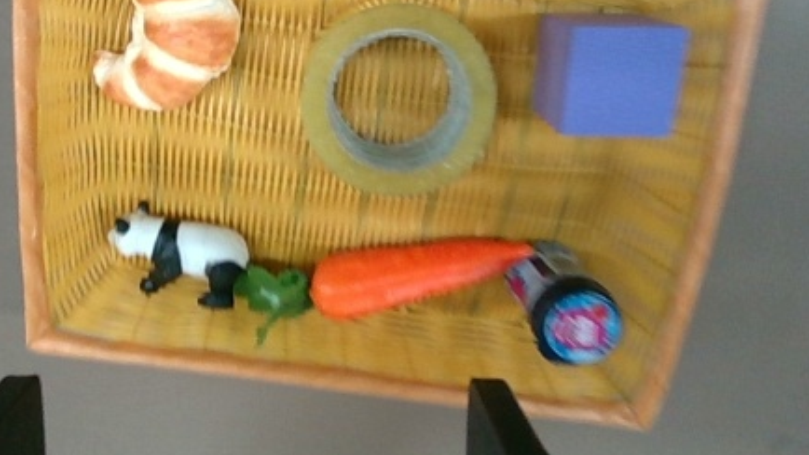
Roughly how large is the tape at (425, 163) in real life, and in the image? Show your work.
True size ≈ 10.9 cm
Edges: (301, 98), (494, 98)
Size in pixels = 494 - 301 = 193 px
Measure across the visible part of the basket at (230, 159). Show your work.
True size ≈ 39.9 cm
Edges: (16, 104), (723, 197)
Size in pixels = sqrt((723 - 16)^2 + (197 - 104)^2) = 713 px
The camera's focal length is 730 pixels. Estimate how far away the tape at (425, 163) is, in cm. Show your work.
Depth = focal length * true size / size in pixels = 730 * 10.9 / 193 = 41.2 cm
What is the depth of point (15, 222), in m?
0.493
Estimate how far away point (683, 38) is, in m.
0.378
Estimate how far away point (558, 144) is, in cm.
46.2
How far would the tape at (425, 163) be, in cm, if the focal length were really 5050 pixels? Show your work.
Depth = focal length * true size / size in pixels = 5050 * 10.9 / 193 = 285.2 cm
